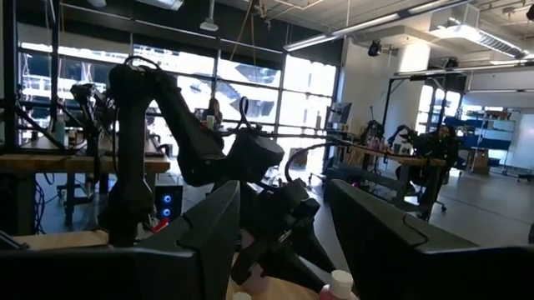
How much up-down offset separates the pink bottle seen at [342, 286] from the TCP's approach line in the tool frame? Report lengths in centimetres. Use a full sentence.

On the wrist cam picture, the pink bottle seen at [342, 286] is away from where the fingers aim, vertically, by 22.1 centimeters down.

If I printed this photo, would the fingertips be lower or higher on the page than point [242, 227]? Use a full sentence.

In the photo, the fingertips appear higher than point [242, 227].

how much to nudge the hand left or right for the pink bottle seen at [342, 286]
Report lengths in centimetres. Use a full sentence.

The arm's lateral step to align the jaws with the pink bottle seen at [342, 286] is 8.3 centimeters to the right.

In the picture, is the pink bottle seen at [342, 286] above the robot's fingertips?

No.

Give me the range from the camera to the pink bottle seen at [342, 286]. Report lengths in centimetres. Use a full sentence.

Relative to the camera, the pink bottle seen at [342, 286] sits at a depth of 33.2 centimeters.

